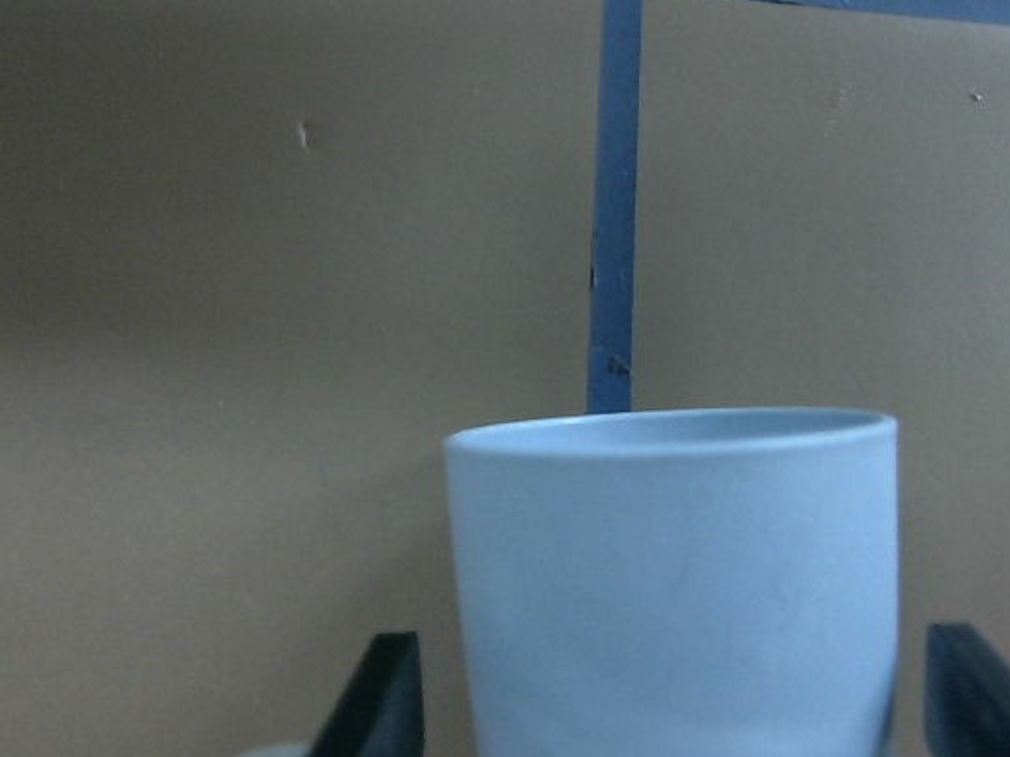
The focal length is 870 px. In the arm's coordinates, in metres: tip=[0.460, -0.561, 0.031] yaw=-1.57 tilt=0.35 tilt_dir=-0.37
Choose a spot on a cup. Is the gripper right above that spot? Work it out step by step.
Cup: at (681, 585)
Spot straight below the gripper: (668, 653)
Gap right in the picture ≈ -0.003 m
Gap up in the picture ≈ 0.013 m
Picture right, in the arm's axes = (cos(yaw), sin(yaw)) = (cos(-1.57), sin(-1.57)) = (0.001, -1.000)
Picture up, in the arm's axes = (-sin(yaw), cos(yaw)) = (1.000, 0.001)
Move = gap right × picture right + gap up × picture up = -0.003 × (0.001, -1.000) + 0.013 × (1.000, 0.001) = (0.013, 0.003) m
New position = tip + move = (0.460, -0.561) + (0.013, 0.003) = (0.473, -0.558) m
Distance to move = √(0.013² + 0.003²) = 0.013 m
Lined up (within 0.02 m)? 0.013 < 0.02, so yes
